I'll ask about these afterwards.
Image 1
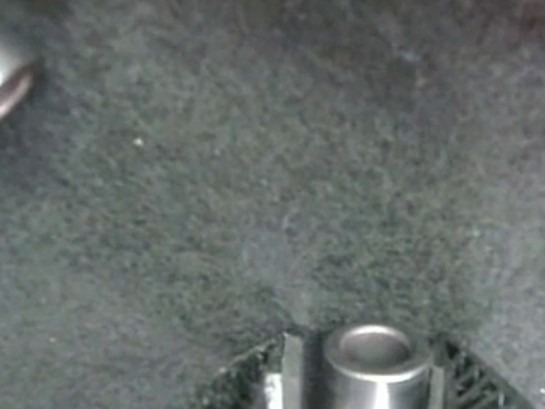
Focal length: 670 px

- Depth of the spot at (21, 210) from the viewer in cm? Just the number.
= 10.8
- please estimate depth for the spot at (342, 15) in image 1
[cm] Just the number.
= 9.3
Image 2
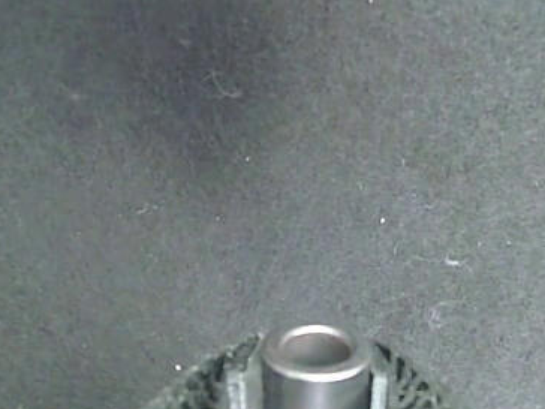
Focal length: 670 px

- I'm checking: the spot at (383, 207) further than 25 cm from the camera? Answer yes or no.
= No.
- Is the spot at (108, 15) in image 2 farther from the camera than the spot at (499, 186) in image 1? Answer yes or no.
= Yes.
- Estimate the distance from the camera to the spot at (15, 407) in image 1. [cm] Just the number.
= 12.2
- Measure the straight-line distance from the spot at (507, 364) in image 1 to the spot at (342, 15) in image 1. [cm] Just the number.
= 6.2
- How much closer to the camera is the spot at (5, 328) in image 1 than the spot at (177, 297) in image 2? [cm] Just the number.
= 7.7
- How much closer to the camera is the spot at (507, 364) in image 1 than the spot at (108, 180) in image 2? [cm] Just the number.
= 7.9
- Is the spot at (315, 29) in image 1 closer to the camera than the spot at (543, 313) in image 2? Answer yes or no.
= Yes.
